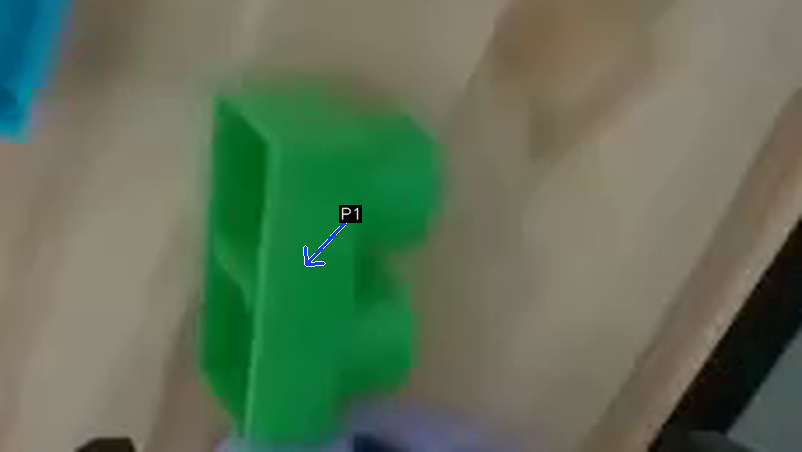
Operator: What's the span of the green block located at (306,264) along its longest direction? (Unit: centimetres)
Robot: About 6.8 cm
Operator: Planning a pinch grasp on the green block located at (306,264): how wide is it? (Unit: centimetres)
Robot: About 3.6 cm
